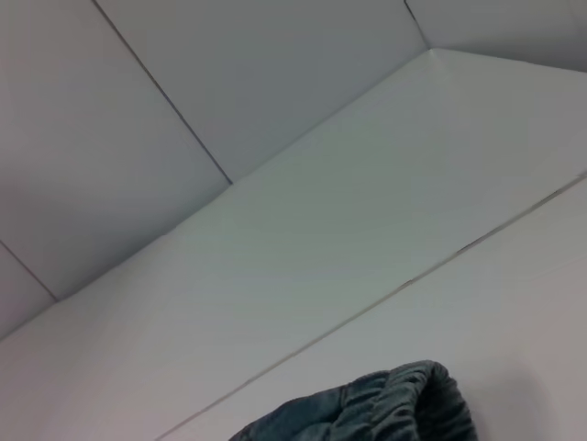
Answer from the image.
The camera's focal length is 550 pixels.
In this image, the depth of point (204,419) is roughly 416 millimeters.
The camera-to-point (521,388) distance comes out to 279 millimeters.
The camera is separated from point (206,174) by 965 millimeters.
